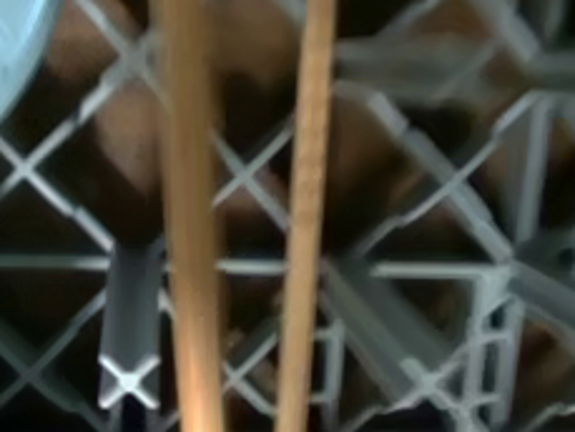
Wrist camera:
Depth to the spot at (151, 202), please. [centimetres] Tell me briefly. The range from the camera to the spot at (151, 202) is 21.5 cm.
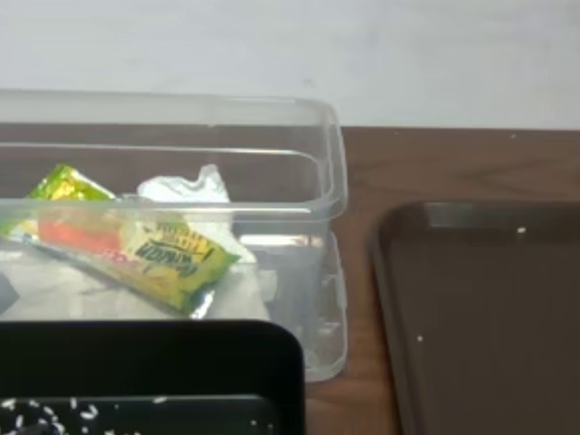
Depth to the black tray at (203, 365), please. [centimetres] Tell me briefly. The range from the camera to the black tray at (203, 365) is 31.9 cm.
